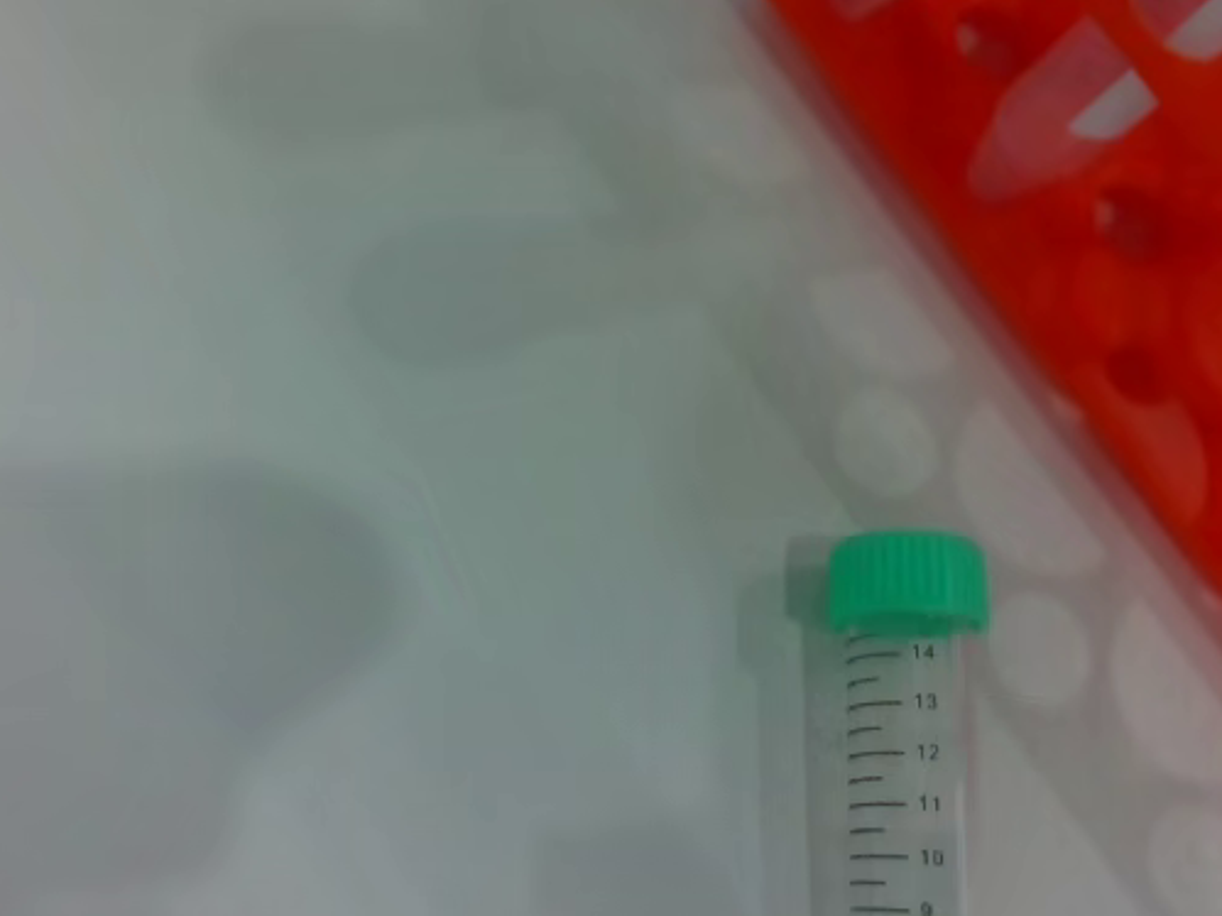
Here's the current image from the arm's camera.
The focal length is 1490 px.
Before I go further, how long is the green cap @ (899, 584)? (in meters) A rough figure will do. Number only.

0.02

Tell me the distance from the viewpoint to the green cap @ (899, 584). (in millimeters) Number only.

185

